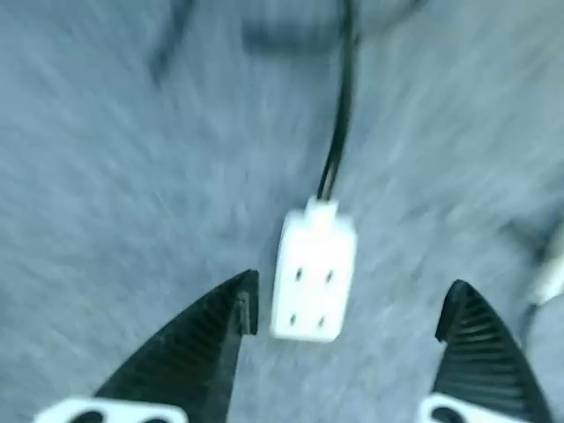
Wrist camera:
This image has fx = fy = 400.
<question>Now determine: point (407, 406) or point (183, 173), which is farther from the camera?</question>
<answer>point (407, 406)</answer>
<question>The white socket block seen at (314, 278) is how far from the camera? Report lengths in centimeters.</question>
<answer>~16.1 cm</answer>
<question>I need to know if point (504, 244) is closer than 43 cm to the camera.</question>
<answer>yep</answer>
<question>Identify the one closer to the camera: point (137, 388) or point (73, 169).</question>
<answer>point (137, 388)</answer>
